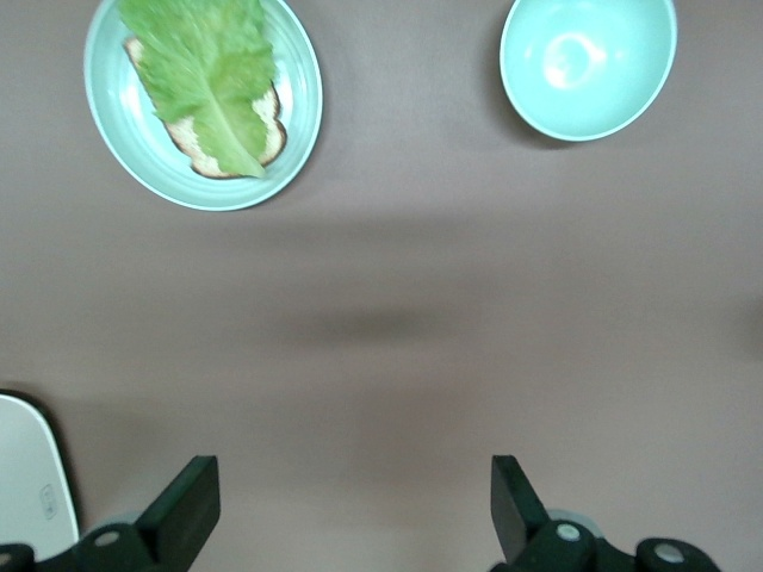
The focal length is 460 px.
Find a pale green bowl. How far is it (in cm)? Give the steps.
Position in the image: (587, 64)
Endpoints: (501, 70), (669, 70)
Apparent size = 669 - 501 = 168 px
Real size ~ 13.2 cm
Distance from the camera = focal length * real size / apparent size = 460 * 13.2 / 168 = 36.1 cm
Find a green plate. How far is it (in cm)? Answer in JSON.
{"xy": [136, 137], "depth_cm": 41.4}
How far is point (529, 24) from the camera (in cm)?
38.0
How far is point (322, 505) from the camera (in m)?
0.55
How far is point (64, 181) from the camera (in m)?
0.44
